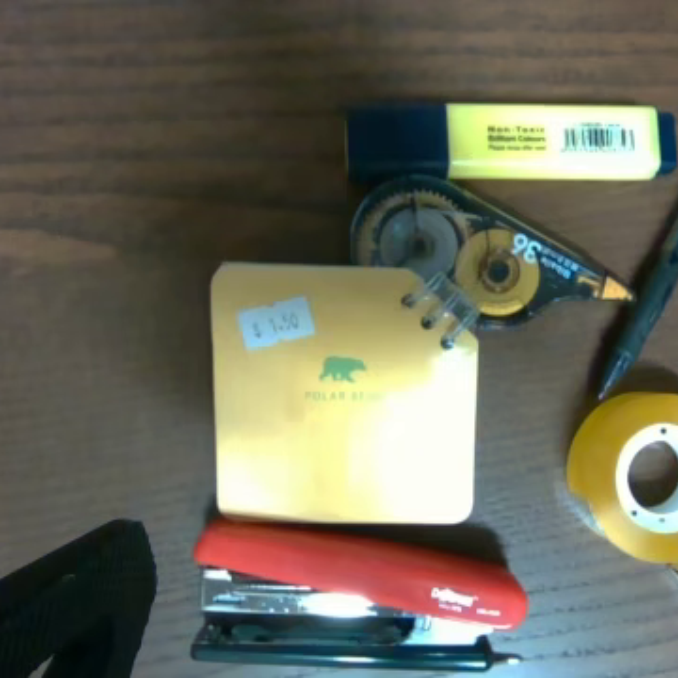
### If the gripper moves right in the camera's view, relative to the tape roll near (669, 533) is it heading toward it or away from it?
Toward it.

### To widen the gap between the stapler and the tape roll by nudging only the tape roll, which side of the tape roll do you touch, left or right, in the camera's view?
Left.

